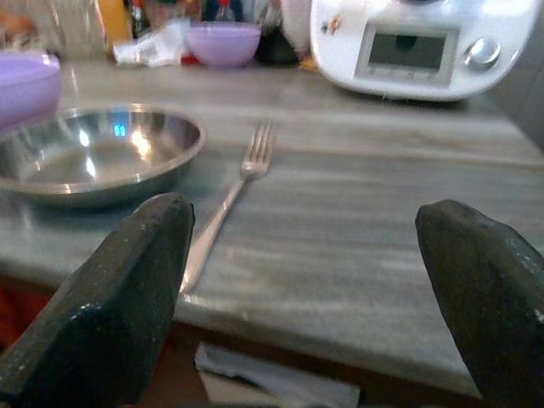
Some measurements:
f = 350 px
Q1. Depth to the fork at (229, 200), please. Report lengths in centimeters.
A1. I'd estimate 25.3 centimeters.

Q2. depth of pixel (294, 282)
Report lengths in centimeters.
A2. It's about 18.8 centimeters away.

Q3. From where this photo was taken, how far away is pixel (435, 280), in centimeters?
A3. I'd estimate 9.3 centimeters.

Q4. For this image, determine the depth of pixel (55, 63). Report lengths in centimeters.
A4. Depth: 34.2 centimeters.

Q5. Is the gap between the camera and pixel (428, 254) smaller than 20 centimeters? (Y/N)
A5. Y

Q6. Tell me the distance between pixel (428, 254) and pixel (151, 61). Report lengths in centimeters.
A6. Just about 69.1 centimeters.

